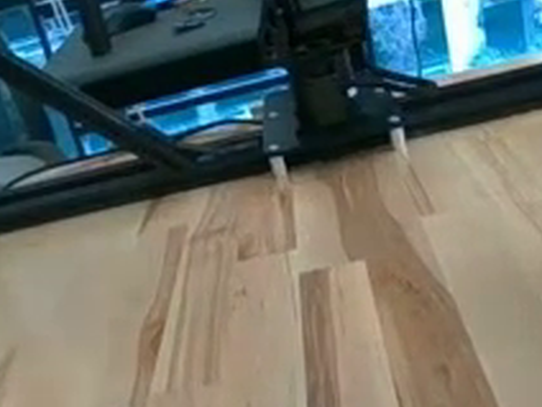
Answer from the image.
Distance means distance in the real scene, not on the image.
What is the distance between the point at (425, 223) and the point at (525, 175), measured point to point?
About 9.6 centimeters
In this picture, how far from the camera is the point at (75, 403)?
About 46.5 centimeters
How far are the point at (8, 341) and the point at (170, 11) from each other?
About 88.5 centimeters
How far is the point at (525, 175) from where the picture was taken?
About 61.4 centimeters
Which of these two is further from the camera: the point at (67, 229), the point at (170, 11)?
The point at (170, 11)
